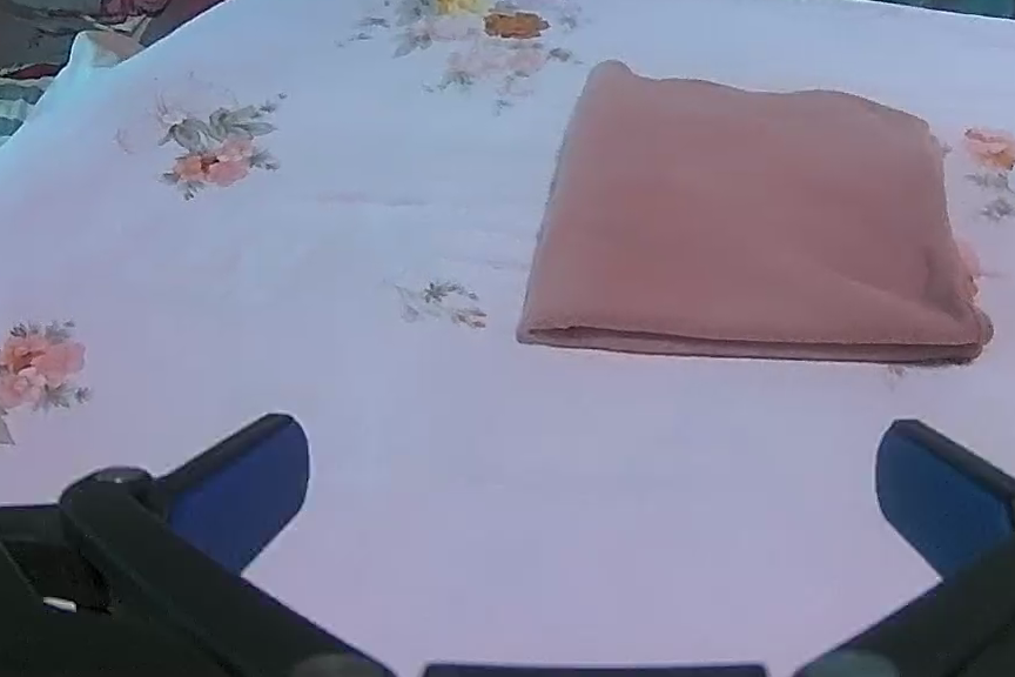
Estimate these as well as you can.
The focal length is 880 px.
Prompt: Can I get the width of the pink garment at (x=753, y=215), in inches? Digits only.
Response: 10.1

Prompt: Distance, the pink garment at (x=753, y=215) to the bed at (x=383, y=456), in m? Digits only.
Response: 0.260

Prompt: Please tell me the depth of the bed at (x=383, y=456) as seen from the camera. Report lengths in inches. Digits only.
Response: 16.4

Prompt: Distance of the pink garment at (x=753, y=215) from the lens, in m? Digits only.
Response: 0.529

